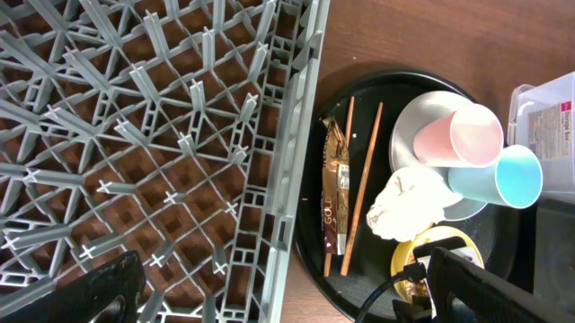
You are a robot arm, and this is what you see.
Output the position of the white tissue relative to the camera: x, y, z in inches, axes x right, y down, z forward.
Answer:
(5.7, 2.3, 13.9)
